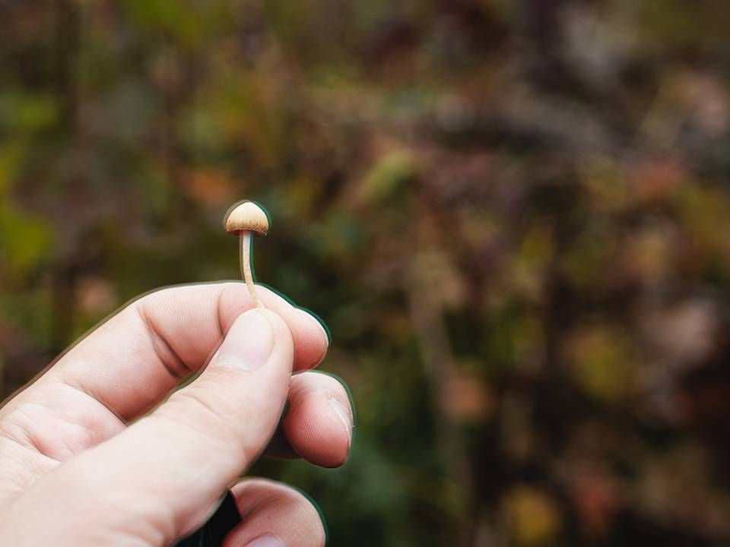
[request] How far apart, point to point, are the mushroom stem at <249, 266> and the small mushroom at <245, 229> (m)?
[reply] 0.009
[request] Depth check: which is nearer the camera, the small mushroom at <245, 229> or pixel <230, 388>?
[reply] pixel <230, 388>
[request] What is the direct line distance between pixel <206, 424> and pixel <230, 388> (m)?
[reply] 0.010
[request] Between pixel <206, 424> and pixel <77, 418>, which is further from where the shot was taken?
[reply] pixel <77, 418>
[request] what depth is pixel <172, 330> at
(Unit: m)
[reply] 0.254
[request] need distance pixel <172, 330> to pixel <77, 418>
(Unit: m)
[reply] 0.035
